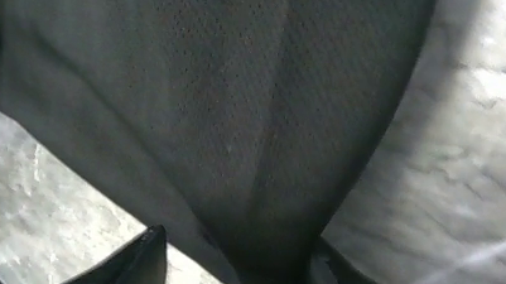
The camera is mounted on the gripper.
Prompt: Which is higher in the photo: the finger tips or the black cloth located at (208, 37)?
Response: the black cloth located at (208, 37)

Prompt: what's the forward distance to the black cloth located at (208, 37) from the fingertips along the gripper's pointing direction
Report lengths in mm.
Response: 26 mm

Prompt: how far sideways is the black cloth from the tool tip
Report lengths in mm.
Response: 5 mm left

